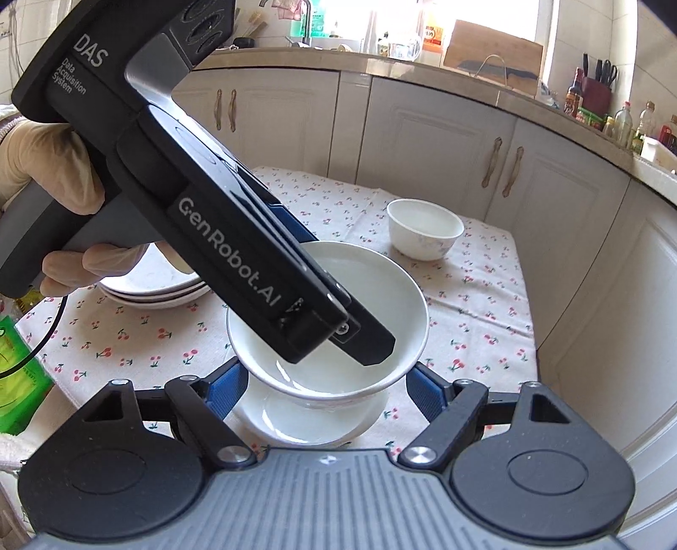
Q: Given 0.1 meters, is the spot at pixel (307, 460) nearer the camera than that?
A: Yes
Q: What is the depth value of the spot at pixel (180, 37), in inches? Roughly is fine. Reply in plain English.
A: From where the picture was taken, the spot at pixel (180, 37) is about 3 inches away.
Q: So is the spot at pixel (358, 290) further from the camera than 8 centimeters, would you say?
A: Yes
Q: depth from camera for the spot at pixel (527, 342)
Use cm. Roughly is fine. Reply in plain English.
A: Seen from the camera, the spot at pixel (527, 342) lies at a depth of 31 centimeters.
